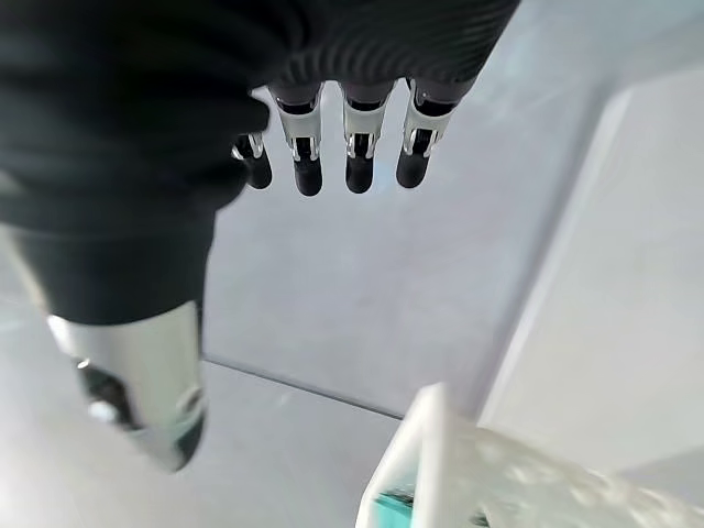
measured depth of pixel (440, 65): 79 millimetres
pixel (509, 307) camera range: 516 millimetres
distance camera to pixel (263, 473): 755 millimetres
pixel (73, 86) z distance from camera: 43 millimetres
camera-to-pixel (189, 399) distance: 87 millimetres
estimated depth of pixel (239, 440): 746 millimetres
